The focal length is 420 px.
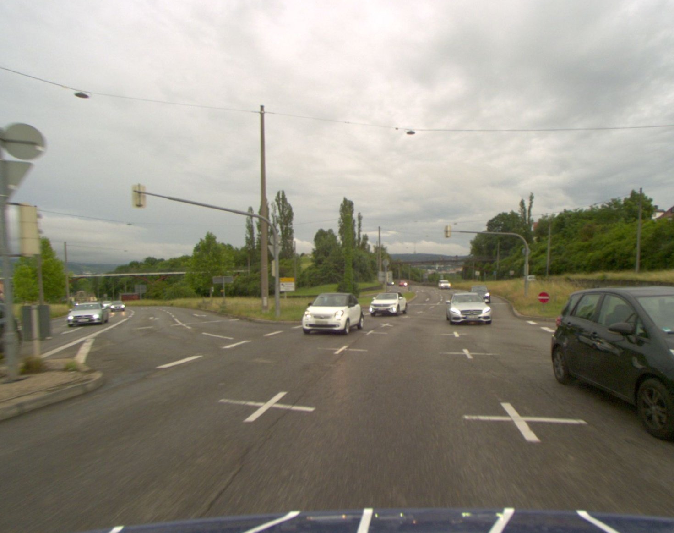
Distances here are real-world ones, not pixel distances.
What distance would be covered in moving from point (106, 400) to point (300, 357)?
4.73 m

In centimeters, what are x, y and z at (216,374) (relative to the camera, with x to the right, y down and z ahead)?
(-249, 229, 882)

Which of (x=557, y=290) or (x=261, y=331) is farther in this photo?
(x=557, y=290)

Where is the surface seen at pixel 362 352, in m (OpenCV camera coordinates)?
(0.74, 2.43, 11.47)

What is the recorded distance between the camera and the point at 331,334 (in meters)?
15.9

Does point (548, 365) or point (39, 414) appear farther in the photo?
point (548, 365)

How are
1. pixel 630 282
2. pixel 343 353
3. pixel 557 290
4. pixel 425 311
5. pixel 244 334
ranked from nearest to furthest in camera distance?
pixel 343 353 → pixel 244 334 → pixel 557 290 → pixel 425 311 → pixel 630 282

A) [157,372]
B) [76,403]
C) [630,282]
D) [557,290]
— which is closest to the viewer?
[76,403]

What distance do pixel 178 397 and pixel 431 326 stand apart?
13.4 m

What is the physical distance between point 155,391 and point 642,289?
48.5 metres

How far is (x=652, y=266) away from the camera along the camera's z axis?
4751 cm

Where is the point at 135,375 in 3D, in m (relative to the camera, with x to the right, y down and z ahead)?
(-4.18, 2.30, 8.89)

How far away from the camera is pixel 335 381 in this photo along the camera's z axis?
7.63 m

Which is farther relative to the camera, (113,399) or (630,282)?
(630,282)

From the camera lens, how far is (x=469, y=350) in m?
11.2

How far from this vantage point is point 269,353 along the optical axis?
11567mm

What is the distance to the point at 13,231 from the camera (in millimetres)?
7395

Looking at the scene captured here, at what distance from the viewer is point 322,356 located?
10.7 m

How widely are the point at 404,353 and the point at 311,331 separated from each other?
4.78 m

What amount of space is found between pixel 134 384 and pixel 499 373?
23.4 ft

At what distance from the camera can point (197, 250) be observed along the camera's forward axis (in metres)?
62.0

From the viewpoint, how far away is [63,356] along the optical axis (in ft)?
40.9

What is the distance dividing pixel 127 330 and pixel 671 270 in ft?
174
